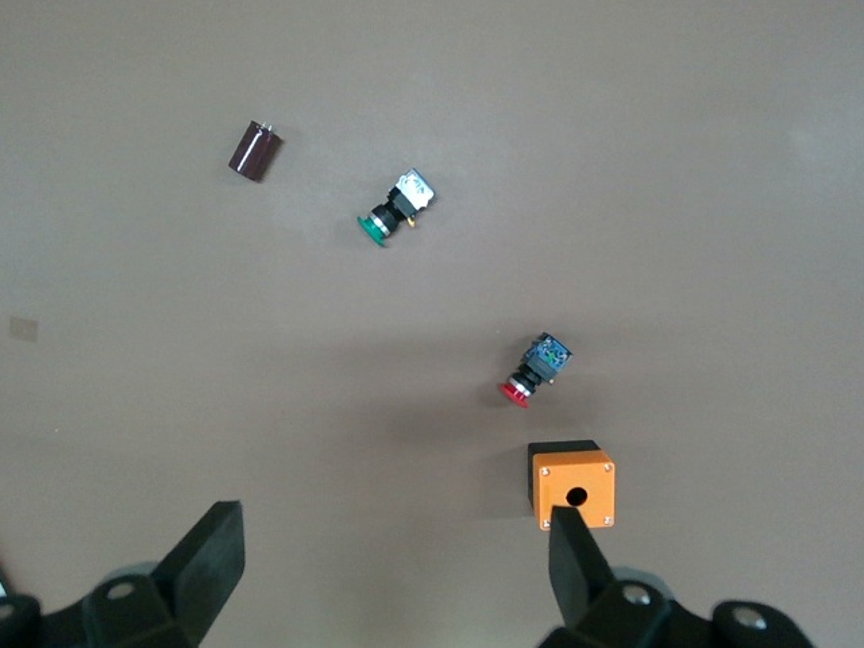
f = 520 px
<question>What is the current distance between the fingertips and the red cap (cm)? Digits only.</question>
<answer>40.2</answer>
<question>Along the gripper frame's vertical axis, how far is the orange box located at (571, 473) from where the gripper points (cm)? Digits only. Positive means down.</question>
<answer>13.2</answer>
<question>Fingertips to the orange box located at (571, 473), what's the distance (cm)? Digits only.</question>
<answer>40.7</answer>
